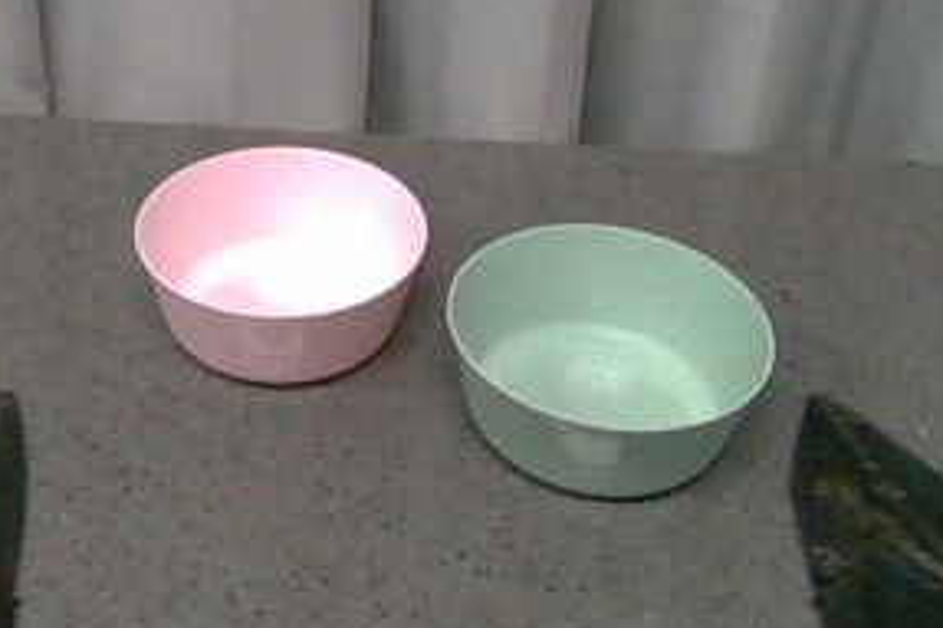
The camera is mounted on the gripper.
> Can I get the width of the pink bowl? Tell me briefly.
The pink bowl is roughly 4.4 inches across.
